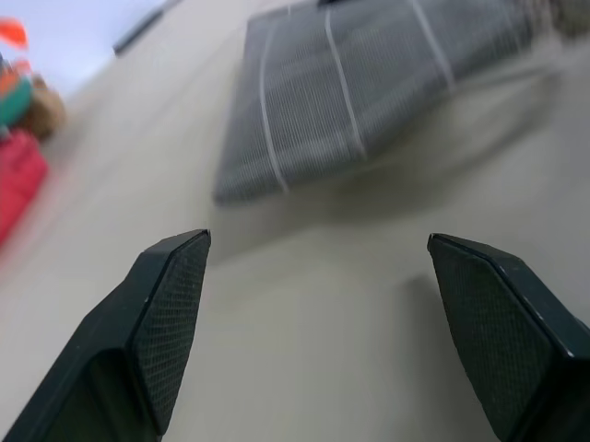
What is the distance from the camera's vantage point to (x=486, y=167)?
0.122m

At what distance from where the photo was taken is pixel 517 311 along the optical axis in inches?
2.50

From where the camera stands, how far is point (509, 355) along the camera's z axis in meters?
0.065

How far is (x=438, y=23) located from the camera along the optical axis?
115 mm

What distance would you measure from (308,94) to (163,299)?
0.323 ft

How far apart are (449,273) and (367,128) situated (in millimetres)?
52

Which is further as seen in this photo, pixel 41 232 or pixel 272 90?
pixel 41 232

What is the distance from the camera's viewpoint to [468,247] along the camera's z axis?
0.083 m

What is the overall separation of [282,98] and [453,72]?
63 millimetres

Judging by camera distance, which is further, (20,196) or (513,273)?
(20,196)

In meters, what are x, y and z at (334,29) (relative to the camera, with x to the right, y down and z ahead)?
(0.016, -0.082, 0.152)

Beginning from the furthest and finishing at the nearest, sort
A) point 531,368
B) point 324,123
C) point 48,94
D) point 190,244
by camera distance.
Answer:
point 48,94 → point 324,123 → point 190,244 → point 531,368

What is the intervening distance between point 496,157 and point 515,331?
3.06 inches

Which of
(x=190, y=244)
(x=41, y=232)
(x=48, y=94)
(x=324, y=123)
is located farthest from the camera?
(x=48, y=94)

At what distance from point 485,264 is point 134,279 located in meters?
0.070

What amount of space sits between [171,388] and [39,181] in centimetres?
35.6

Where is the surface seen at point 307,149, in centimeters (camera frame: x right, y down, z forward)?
(0.4, -2.5, 12.4)

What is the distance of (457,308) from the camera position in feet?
0.278

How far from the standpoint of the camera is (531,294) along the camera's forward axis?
6.5 centimetres

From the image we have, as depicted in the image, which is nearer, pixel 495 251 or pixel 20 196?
pixel 495 251

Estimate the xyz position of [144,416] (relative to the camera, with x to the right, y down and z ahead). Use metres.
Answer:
(-0.026, 0.034, 0.063)

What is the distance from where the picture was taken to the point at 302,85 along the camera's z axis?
14.2 cm

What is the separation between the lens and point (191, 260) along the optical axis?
0.276 feet
